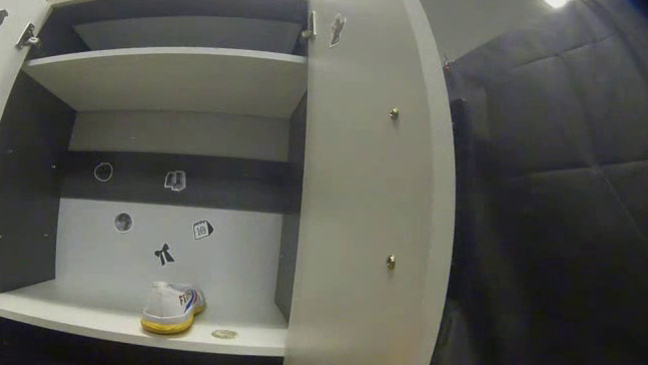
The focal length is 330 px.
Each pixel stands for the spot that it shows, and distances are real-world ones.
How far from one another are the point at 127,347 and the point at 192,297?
0.264m

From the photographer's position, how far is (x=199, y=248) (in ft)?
1.960

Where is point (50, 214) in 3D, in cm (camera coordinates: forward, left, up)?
(48.0, 55.3, -4.7)

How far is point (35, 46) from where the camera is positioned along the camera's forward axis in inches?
13.26

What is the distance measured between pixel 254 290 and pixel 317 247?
37.7cm

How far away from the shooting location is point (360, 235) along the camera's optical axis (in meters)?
0.225

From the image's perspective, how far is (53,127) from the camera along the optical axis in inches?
18.62

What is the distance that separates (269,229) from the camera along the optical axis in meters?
0.648

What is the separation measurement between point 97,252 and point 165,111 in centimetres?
38.1

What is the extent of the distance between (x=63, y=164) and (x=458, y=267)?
119.8 centimetres

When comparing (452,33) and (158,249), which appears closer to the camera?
(158,249)

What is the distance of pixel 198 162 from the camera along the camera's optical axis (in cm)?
63.2

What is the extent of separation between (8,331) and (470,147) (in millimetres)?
1325

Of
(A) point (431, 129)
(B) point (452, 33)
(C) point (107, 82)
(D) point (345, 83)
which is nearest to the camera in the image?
(A) point (431, 129)

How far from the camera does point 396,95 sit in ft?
0.657

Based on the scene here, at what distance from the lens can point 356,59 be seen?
27.1 cm

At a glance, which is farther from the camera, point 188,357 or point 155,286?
point 188,357

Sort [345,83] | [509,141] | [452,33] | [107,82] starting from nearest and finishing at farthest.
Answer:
1. [345,83]
2. [107,82]
3. [509,141]
4. [452,33]

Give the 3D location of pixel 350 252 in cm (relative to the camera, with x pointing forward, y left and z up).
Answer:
(23.7, -2.1, -5.8)

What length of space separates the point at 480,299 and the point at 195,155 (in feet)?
3.073

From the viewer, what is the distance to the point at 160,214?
1.930ft

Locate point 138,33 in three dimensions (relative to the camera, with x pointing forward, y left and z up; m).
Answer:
(0.524, 0.347, 0.378)
